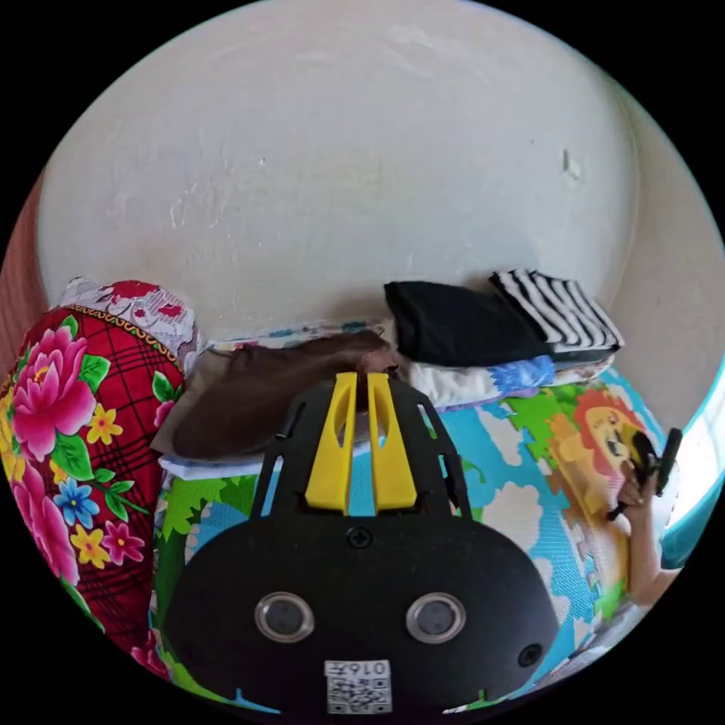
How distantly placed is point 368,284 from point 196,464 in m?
0.640

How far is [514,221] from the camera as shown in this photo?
20.84 inches

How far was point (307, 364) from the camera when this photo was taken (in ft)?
1.629

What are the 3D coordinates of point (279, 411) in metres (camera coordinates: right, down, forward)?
(-0.165, 0.082, 0.389)

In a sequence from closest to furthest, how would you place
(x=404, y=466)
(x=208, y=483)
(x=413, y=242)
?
(x=404, y=466)
(x=208, y=483)
(x=413, y=242)

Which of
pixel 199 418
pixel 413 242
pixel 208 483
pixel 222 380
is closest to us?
pixel 208 483

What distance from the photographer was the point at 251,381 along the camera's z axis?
18.14 inches

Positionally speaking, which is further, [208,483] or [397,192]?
[397,192]

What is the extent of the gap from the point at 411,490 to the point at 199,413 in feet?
1.577

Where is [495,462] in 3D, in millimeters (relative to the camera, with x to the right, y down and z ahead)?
(261, 185, 355)

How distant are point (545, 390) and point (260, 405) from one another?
0.761 meters

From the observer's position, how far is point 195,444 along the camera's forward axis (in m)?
0.306

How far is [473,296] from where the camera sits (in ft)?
1.822

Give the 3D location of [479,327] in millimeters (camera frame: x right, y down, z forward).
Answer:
(263, -97, 442)

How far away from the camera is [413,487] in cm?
6.3

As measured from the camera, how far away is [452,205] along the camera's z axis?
0.489 m

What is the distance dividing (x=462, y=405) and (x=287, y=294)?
56.7cm

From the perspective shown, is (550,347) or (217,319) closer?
(550,347)

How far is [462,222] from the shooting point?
0.529m

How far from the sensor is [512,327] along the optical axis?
0.443 metres

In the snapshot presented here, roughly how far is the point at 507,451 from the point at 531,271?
0.698 metres

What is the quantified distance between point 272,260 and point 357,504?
2.004ft

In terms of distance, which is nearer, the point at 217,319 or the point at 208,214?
the point at 208,214
